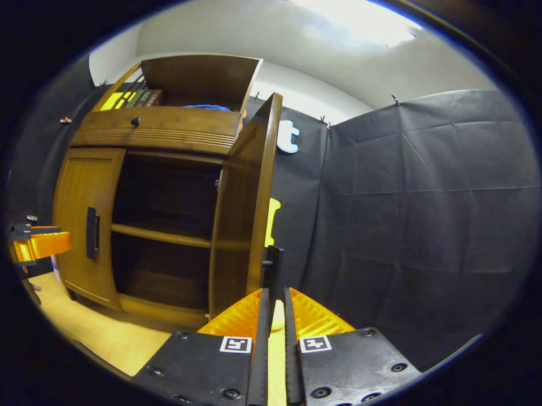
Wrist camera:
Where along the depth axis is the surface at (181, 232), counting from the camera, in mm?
Depth: 499 mm.
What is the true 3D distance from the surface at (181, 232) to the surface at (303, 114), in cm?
My estimate is 126.3 cm.
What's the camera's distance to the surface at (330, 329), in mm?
About 67 mm.
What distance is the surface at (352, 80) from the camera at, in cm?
Maybe 182.0 cm.
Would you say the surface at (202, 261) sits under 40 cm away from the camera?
No
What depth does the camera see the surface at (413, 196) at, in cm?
61.1 cm from the camera.
